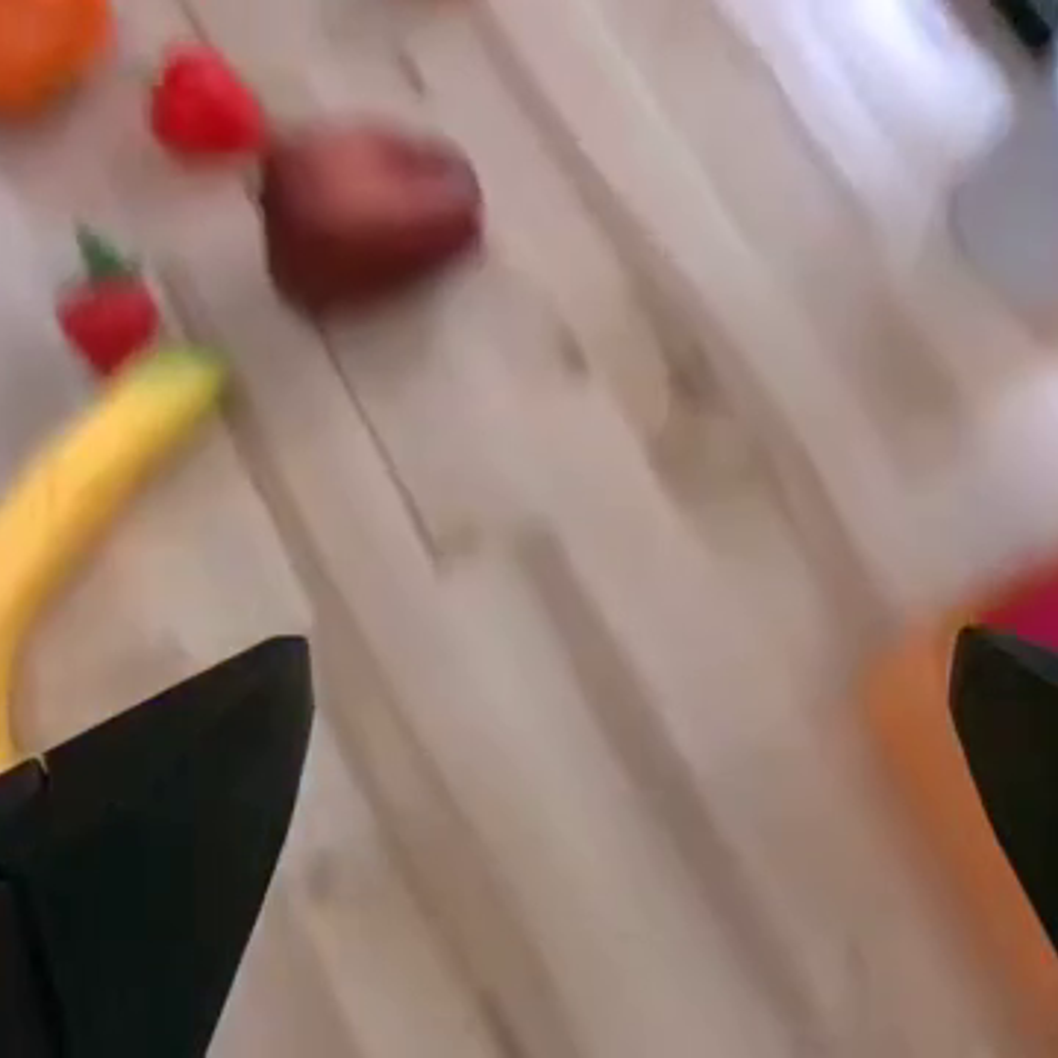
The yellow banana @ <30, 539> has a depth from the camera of 29 cm.
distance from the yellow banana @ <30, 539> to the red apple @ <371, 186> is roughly 15 cm
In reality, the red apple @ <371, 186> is 7 cm wide.
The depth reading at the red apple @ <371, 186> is 31 cm.
